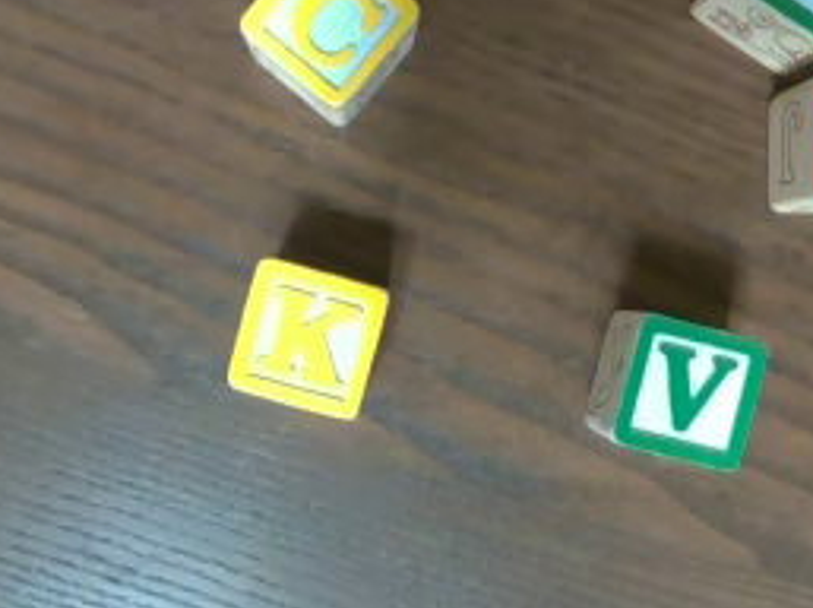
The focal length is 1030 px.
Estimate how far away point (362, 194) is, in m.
0.258
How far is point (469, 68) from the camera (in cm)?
25.8
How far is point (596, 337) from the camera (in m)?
0.260
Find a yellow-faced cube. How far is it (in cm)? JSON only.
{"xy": [311, 321], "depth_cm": 22.8}
